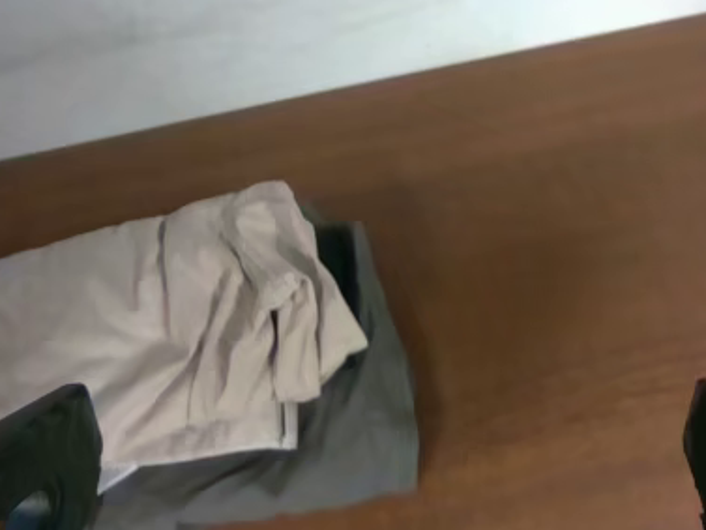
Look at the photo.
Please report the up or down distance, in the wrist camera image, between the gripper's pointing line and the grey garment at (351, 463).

Down 27.8 cm

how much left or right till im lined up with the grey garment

Left 3.2 cm

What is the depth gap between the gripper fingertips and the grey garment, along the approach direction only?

22.7 cm

